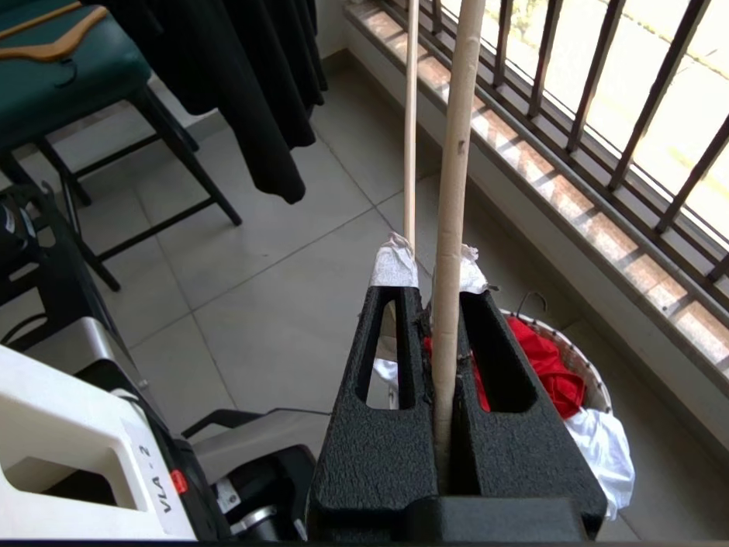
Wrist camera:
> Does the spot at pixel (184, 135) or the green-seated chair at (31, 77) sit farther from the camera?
the spot at pixel (184, 135)
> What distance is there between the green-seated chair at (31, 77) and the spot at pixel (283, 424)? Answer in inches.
32.7 in
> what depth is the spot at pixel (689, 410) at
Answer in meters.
1.014 m
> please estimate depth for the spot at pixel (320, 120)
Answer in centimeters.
167.5 cm
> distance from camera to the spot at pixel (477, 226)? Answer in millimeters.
1392 mm
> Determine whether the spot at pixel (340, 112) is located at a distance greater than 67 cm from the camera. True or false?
true
